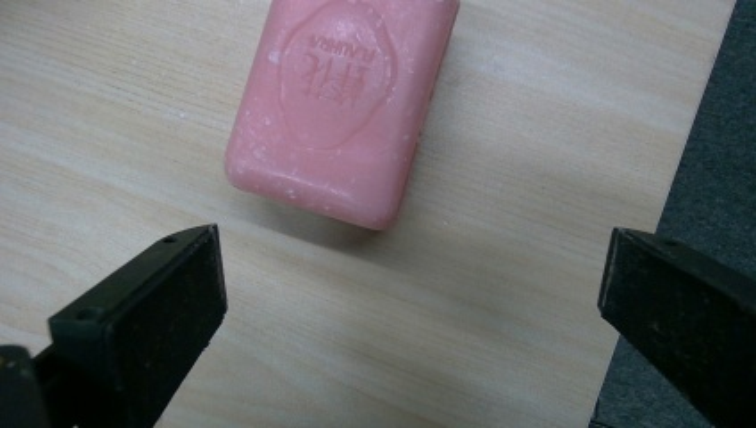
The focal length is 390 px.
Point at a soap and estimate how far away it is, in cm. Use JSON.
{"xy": [345, 100], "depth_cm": 10.7}
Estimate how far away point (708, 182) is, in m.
0.691
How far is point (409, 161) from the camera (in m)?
0.110
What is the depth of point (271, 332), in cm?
13.7
